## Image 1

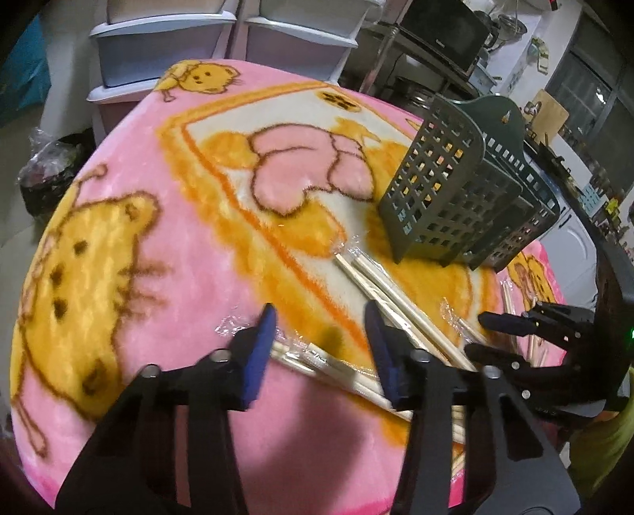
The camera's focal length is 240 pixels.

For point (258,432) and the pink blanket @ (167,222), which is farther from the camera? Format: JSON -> {"answer": "pink blanket @ (167,222)"}
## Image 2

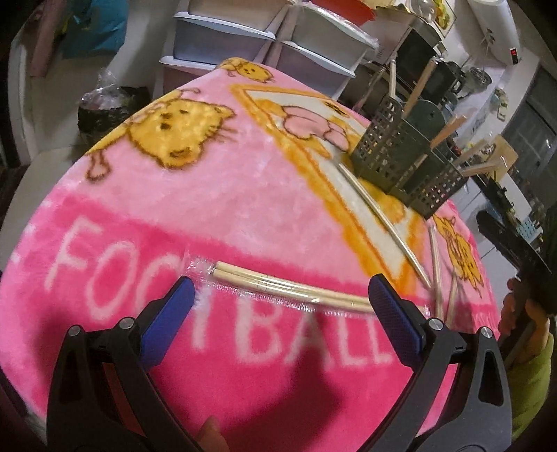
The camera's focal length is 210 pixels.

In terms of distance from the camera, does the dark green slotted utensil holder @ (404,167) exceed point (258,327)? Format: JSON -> {"answer": true}
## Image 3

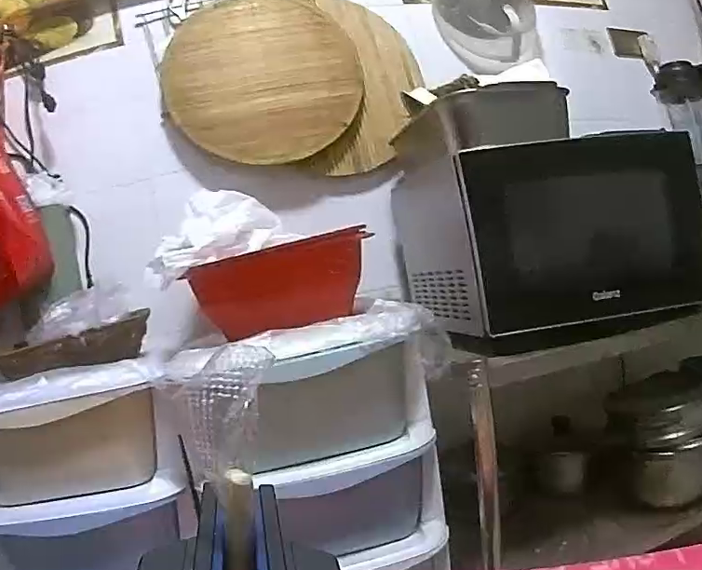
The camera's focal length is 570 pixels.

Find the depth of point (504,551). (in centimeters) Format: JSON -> {"answer_cm": 87.4}
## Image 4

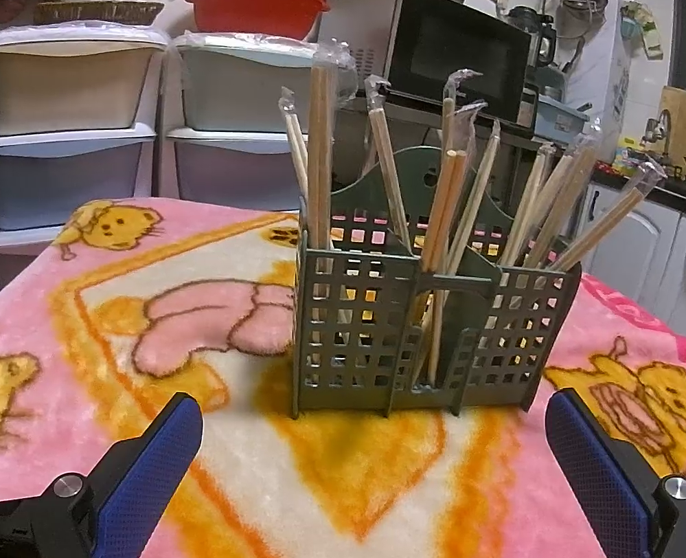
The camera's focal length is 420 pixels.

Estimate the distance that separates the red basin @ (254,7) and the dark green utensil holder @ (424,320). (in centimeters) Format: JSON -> {"answer_cm": 70.7}
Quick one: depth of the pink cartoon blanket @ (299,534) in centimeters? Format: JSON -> {"answer_cm": 17.0}
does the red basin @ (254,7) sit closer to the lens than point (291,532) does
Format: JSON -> {"answer": false}
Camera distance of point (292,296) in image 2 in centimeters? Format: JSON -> {"answer_cm": 12.8}
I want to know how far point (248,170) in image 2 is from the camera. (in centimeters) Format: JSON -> {"answer_cm": 19.0}
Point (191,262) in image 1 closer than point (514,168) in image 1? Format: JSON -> {"answer": true}
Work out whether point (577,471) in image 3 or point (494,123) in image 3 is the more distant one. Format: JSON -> {"answer": "point (577,471) in image 3"}
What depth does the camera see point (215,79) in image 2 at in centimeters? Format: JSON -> {"answer_cm": 32.6}
